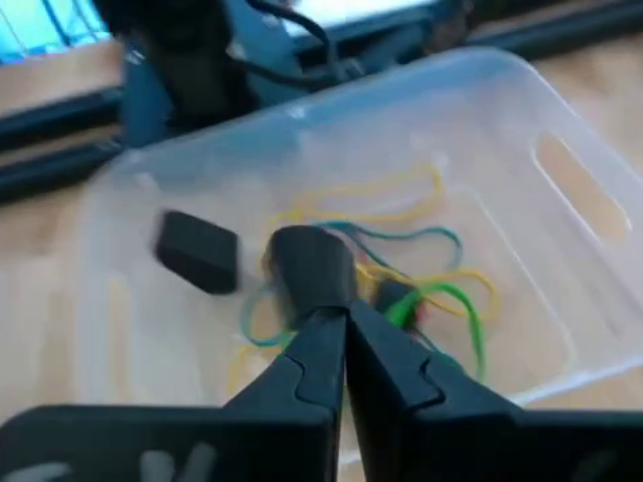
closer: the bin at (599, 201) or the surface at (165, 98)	the bin at (599, 201)
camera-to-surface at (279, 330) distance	8.4 inches
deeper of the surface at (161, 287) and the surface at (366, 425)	the surface at (161, 287)
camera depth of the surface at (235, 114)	10.7 inches
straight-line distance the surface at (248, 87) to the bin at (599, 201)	8.2 inches
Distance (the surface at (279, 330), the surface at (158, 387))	2.6 inches
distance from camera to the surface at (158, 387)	8.2 inches
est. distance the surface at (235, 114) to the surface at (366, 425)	9.1 inches
